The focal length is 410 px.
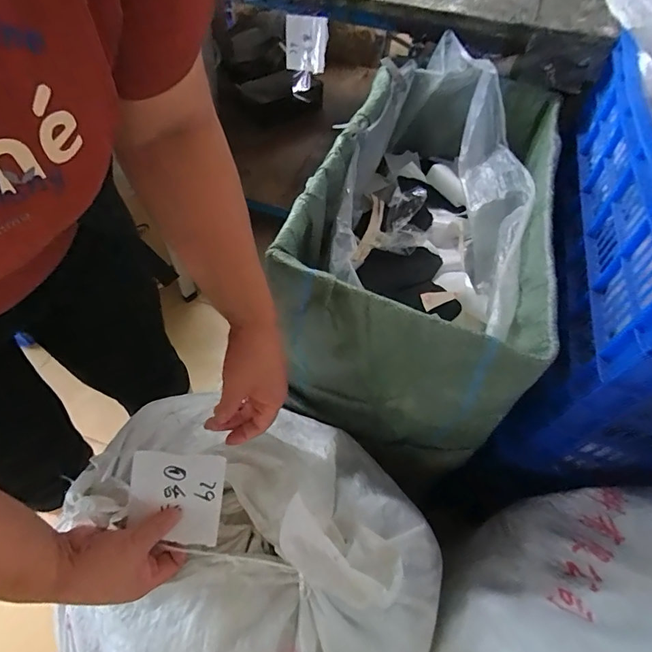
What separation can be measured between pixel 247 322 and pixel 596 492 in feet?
1.73

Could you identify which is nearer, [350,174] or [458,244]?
[350,174]

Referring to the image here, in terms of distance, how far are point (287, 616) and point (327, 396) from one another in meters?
0.30

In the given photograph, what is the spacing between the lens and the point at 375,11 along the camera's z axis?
0.80m

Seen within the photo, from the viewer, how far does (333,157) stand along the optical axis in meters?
0.63

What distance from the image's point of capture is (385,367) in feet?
1.72

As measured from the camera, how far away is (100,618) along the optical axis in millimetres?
415

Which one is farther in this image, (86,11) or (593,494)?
(593,494)

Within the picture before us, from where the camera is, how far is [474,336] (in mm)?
445

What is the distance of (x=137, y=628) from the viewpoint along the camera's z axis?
0.39 metres

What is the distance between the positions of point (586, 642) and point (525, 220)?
1.805 ft

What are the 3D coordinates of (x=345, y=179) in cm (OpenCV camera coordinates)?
(3.0, -23.5, 66.4)

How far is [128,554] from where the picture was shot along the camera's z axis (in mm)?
351

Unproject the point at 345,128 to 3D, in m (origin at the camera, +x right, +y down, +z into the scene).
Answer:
(0.031, -0.321, 0.676)

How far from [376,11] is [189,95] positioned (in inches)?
25.53

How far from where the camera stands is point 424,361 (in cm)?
49.7

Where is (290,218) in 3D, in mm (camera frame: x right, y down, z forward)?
(-47, -141, 536)

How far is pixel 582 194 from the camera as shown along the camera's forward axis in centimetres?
69.2

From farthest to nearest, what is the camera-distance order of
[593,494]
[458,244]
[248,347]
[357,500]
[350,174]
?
[458,244] → [350,174] → [593,494] → [357,500] → [248,347]

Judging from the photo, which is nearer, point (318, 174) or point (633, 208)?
point (633, 208)

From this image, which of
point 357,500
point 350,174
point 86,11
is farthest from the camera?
point 350,174

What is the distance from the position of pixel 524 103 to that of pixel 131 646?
1.09 metres

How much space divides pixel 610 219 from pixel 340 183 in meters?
0.39
